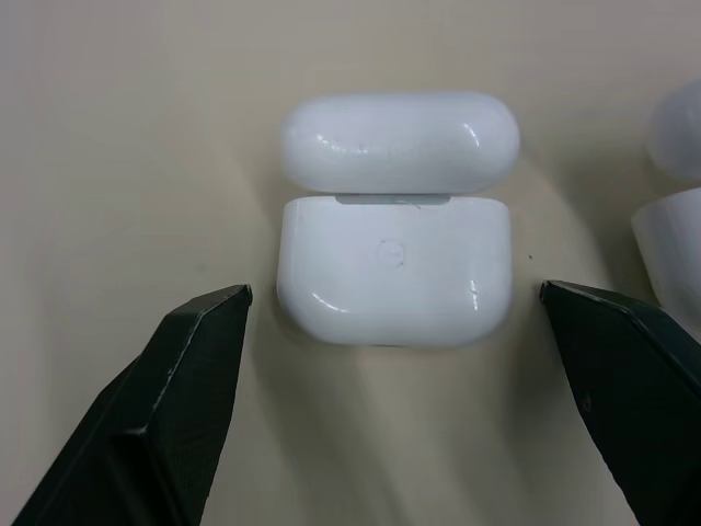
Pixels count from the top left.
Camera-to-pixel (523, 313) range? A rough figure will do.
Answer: Around 11 cm.
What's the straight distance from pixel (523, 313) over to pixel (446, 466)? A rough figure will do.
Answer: Around 4 cm.
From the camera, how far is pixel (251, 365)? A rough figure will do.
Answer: Around 11 cm.
